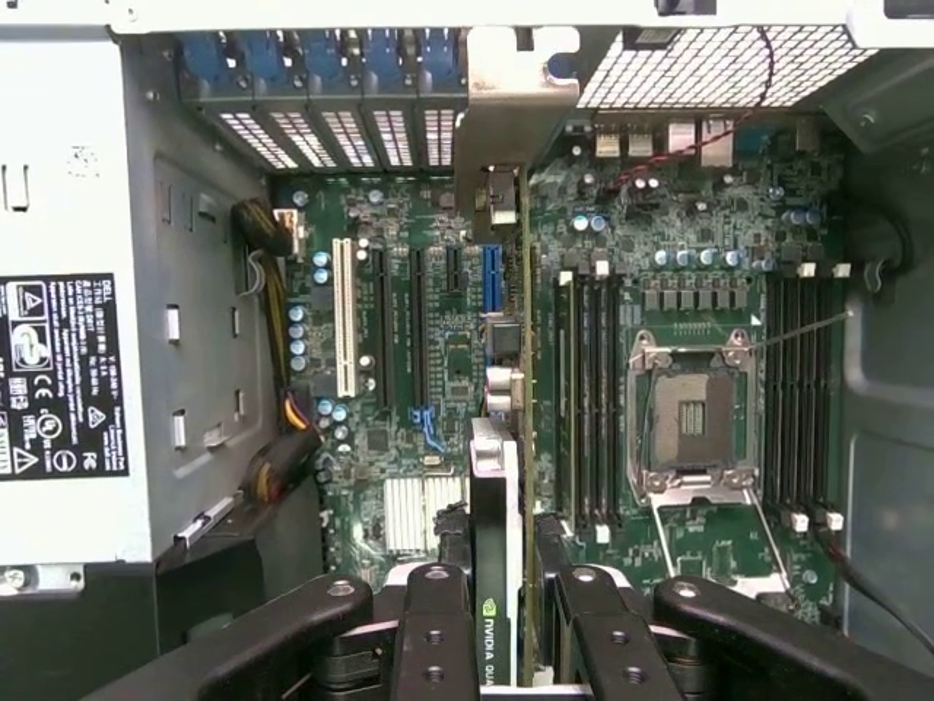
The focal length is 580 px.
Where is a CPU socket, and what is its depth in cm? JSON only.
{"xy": [692, 434], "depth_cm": 33.3}
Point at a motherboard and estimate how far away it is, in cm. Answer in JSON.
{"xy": [682, 273], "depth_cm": 32.8}
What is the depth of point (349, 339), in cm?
31.3
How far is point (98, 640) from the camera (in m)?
0.18
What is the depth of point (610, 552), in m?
0.34
